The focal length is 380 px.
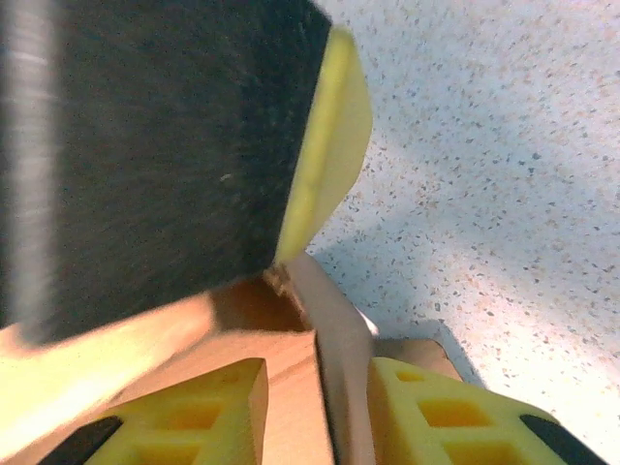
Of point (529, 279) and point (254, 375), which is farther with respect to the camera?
point (529, 279)

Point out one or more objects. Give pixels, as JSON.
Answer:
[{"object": "upright cardboard wall", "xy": [339, 368]}]

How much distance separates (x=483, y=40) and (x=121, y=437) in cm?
27.7

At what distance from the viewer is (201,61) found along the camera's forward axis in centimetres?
4.2

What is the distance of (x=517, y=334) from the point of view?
20.4 centimetres

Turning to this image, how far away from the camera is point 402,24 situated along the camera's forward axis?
252mm

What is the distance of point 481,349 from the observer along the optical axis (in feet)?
0.677

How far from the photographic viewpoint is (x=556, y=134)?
0.220m

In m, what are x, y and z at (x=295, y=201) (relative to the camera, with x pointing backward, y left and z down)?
(-0.055, 0.002, -0.005)

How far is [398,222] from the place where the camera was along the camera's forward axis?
0.747ft

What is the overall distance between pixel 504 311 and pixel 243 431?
7.28 inches

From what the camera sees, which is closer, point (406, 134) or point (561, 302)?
point (561, 302)

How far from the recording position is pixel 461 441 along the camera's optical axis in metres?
0.057

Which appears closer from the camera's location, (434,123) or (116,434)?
(116,434)

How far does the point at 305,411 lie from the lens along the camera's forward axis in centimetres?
21.6

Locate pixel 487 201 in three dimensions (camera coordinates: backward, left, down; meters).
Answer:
(-0.220, -0.103, -0.020)

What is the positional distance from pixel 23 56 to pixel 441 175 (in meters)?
0.221

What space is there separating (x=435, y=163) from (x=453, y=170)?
0.45 inches
